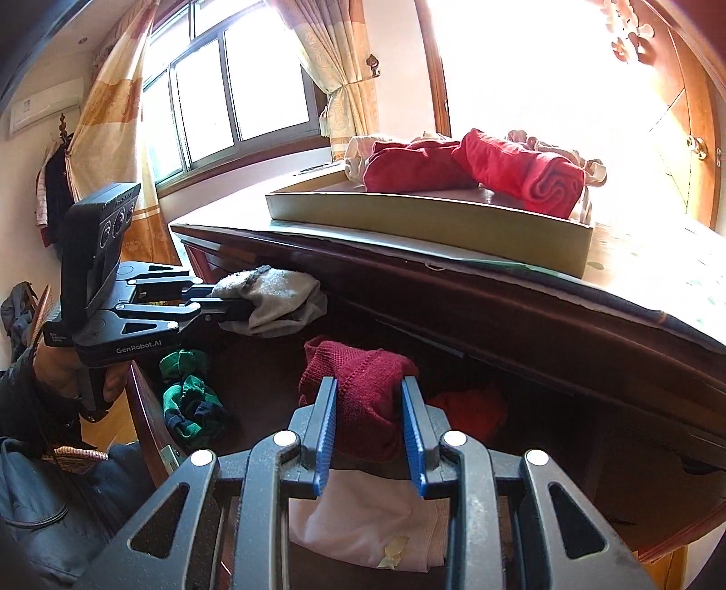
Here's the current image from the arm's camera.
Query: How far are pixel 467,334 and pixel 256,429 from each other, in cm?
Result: They're about 21.7 cm apart.
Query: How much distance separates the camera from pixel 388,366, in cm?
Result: 12.2 cm or so.
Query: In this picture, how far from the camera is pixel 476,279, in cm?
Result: 13.8 cm from the camera.
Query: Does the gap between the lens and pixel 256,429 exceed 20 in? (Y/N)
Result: N
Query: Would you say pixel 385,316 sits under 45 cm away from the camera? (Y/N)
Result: Y
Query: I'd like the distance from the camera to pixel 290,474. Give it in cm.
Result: Maybe 6.7 cm.
